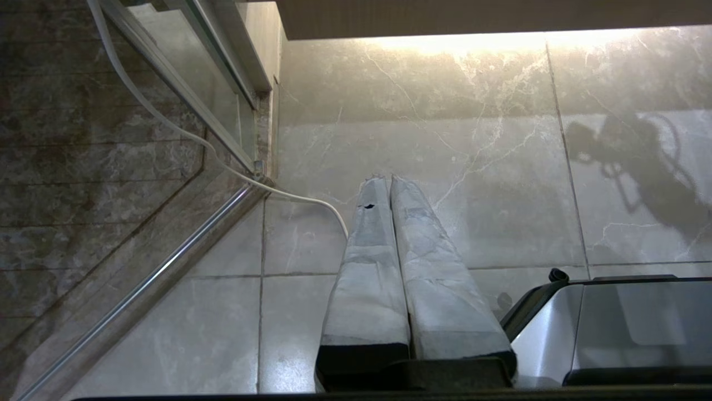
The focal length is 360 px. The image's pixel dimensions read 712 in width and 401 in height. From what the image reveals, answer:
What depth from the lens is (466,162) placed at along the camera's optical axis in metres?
0.677

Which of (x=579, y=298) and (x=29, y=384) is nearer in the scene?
(x=579, y=298)

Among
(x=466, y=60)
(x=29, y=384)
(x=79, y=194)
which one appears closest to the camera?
(x=29, y=384)

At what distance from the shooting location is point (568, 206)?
0.656 m

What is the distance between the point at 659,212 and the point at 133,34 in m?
0.839

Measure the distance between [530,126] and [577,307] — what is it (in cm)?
40.7

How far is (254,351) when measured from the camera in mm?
595

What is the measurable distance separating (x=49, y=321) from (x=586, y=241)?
93.1cm

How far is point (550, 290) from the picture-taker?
0.390 meters

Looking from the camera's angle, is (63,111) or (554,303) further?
(63,111)

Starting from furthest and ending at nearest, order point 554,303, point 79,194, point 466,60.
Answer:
point 466,60 → point 79,194 → point 554,303

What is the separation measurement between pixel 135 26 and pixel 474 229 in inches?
22.20

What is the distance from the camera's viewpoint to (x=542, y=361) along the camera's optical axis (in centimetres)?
38.2

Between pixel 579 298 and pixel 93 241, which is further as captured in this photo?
pixel 93 241

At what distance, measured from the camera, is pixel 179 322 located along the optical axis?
605 millimetres

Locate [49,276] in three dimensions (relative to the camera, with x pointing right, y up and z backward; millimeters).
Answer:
(-520, -123, -609)

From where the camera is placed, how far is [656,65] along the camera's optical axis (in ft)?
2.353

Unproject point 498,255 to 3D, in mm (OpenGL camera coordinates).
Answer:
(254, -91, -637)

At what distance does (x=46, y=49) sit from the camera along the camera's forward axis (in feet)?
2.393

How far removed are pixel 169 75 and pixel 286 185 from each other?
1.078ft

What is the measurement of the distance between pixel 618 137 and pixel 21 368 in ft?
3.649

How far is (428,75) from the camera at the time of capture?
0.723m

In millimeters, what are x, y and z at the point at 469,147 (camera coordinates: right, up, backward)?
(217, 109, -684)
